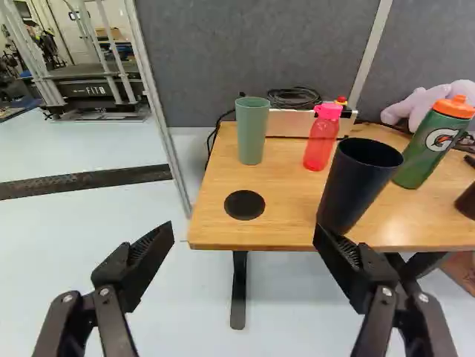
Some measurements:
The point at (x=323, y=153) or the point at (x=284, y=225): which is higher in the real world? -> the point at (x=323, y=153)
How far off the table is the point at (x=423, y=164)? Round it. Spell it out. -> seven centimetres
